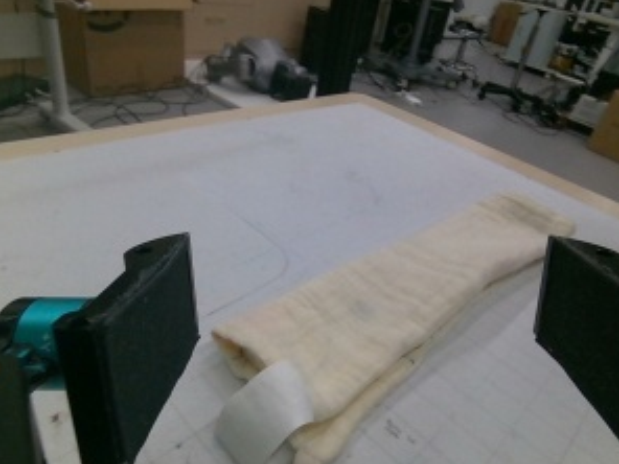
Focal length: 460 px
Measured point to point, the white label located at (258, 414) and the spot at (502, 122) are 325 cm apart.
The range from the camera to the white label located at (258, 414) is 18 cm.
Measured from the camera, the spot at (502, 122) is 304 cm away.
